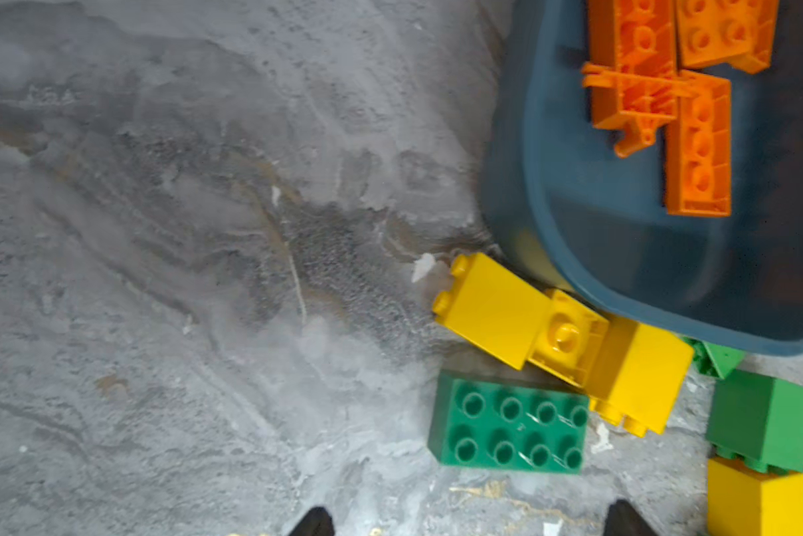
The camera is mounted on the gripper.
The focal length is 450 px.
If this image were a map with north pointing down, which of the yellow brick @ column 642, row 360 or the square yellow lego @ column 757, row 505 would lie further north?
the square yellow lego
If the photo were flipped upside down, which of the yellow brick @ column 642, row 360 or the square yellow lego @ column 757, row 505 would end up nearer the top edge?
the square yellow lego
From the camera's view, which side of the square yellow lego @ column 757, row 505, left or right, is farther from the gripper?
right
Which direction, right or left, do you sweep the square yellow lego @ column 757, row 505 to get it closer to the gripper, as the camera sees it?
left
